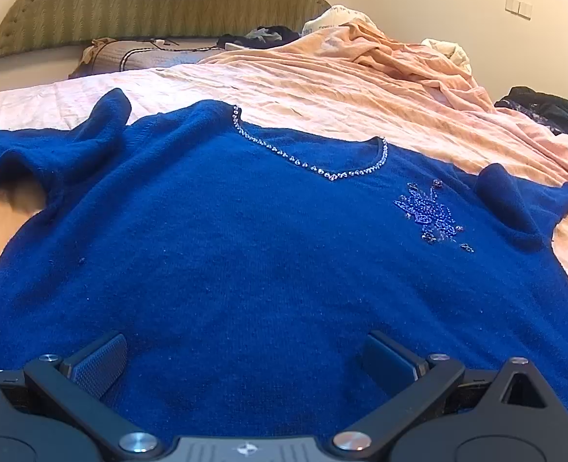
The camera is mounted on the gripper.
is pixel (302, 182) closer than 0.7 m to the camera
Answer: yep
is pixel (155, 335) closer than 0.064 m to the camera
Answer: nope
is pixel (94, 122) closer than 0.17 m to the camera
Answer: nope
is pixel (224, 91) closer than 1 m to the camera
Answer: yep
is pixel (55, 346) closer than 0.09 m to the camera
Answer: nope
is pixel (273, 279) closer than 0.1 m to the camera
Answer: nope
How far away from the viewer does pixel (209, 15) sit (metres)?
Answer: 1.466
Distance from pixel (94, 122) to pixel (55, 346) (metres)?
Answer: 0.214
